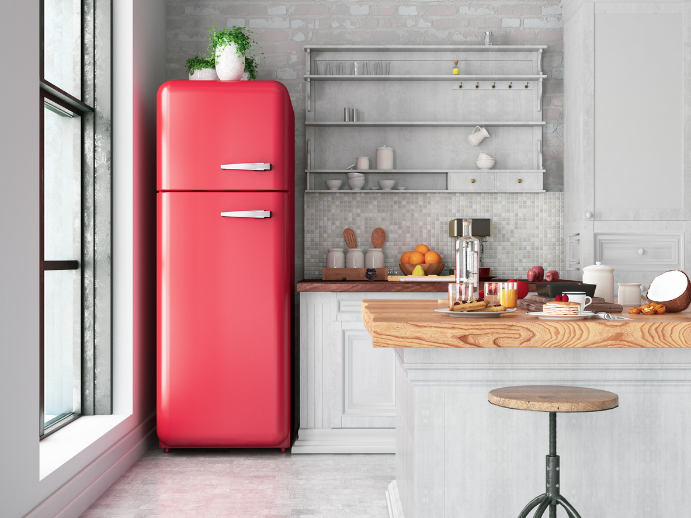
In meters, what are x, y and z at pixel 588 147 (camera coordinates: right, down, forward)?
(1.54, -0.70, 3.46)

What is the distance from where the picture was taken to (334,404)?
10.7ft

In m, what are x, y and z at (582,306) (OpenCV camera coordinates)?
(0.75, 0.15, 1.73)

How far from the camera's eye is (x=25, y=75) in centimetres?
205

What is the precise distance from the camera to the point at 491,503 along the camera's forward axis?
67.8 inches

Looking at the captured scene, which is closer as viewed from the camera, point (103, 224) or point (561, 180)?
point (103, 224)

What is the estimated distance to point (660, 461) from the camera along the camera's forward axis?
1740 mm

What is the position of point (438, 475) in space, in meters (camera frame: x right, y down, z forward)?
(0.29, 0.68, 1.71)

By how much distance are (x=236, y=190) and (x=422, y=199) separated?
1.39m

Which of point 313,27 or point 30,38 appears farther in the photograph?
point 313,27

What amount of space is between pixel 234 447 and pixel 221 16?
2894mm

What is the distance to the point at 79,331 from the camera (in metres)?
2.97

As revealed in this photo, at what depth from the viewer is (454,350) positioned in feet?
5.57

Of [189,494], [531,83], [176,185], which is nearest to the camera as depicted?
[189,494]

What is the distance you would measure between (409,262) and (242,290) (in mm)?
1179

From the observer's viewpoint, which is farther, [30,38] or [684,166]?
[684,166]

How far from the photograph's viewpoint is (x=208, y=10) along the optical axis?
12.6 ft

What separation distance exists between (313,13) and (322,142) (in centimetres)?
91

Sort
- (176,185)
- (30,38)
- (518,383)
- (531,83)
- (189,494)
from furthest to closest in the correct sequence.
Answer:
(531,83) > (176,185) > (189,494) > (30,38) > (518,383)

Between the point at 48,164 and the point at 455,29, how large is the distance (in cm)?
279

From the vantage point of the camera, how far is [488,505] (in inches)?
67.8

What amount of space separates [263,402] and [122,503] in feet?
2.80

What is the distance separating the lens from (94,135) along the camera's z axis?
3.05 m
